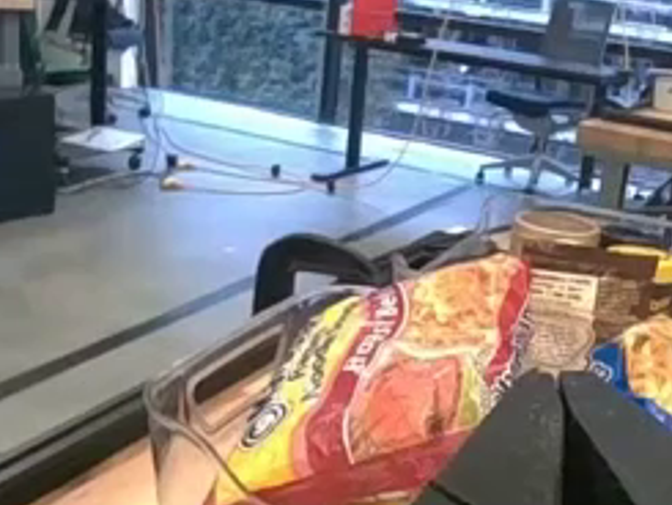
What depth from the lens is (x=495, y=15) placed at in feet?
15.511

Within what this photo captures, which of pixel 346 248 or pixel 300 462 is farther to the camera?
pixel 346 248

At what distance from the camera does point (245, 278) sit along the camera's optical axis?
3518mm

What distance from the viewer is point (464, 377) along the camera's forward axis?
302 millimetres

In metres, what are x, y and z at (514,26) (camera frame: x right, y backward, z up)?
(0.959, -4.685, 1.214)

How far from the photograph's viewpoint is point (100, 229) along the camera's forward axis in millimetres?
4000

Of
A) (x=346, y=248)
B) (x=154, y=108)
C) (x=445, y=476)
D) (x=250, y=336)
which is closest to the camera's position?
(x=445, y=476)

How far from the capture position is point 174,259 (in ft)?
12.052

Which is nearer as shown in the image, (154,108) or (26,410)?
(26,410)

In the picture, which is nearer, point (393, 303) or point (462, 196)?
point (393, 303)

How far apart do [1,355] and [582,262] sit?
2507 millimetres

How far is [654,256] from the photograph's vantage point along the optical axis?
49.1 cm

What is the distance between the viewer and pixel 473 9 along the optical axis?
479.7 cm

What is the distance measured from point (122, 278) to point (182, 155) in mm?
1959

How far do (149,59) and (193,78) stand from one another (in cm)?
27.8

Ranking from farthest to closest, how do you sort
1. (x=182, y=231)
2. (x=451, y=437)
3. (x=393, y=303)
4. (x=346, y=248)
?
(x=182, y=231) → (x=346, y=248) → (x=393, y=303) → (x=451, y=437)

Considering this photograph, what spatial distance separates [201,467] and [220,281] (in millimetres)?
3123

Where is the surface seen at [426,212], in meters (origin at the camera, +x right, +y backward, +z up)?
(0.473, -4.543, 0.203)

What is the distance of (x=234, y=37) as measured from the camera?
5553 mm

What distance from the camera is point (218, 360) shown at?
0.580m

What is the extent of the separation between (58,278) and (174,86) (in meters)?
2.694

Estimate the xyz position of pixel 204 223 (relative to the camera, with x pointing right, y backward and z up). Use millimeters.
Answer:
(-572, -4167, 129)

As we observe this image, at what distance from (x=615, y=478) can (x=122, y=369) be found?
2.717m
